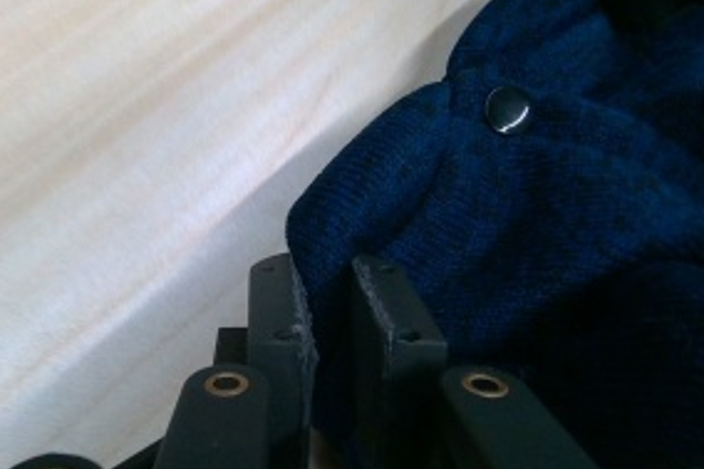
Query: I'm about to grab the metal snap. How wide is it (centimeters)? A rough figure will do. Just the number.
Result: 1
